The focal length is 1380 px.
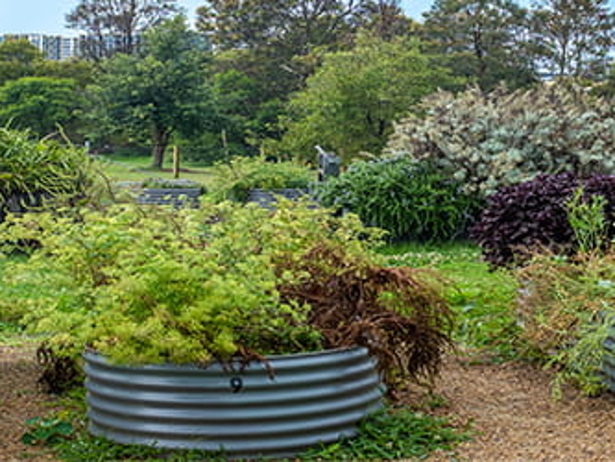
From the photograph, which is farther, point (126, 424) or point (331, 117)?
point (331, 117)

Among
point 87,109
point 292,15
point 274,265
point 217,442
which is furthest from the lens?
point 292,15

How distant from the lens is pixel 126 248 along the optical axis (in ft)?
16.9

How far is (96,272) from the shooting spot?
5248mm

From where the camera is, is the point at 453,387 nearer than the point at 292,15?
Yes

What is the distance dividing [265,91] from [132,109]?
11.0 meters

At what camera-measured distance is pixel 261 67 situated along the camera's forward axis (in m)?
45.5

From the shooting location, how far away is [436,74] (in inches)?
1280

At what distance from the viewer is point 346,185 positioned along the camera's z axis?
12.7 m

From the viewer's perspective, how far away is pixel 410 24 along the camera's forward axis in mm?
47718

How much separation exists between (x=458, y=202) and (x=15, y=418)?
7.89 metres

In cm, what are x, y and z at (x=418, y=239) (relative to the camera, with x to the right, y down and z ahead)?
(98, 7, 1255)

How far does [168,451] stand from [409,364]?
1.13 m

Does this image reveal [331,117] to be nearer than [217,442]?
No

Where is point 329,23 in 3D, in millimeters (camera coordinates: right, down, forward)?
(758, -7425, 49559)

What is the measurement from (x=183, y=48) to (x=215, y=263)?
3160cm

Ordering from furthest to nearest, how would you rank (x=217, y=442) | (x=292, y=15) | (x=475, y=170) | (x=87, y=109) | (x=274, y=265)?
(x=292, y=15), (x=87, y=109), (x=475, y=170), (x=274, y=265), (x=217, y=442)

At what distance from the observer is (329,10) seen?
50.4 meters

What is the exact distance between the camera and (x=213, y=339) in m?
4.36

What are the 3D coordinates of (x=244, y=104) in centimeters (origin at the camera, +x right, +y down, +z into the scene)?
(-196, -392, 4273)

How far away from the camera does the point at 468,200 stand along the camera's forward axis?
40.9 feet

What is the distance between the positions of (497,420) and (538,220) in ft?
9.70

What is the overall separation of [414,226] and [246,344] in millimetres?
8126
